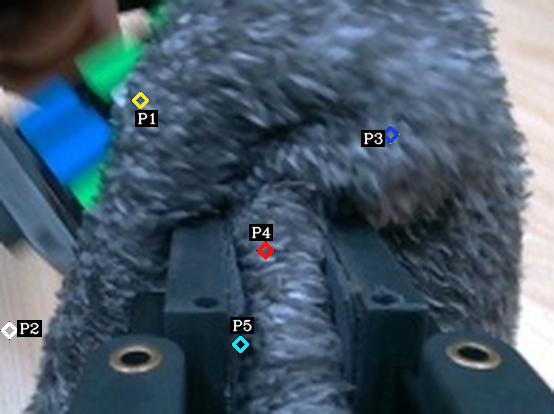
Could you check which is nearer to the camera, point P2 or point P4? point P4
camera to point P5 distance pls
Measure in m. 0.083 metres
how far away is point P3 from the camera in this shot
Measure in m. 0.089 metres
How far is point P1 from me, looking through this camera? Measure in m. 0.090 metres
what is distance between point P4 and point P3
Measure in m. 0.024 metres
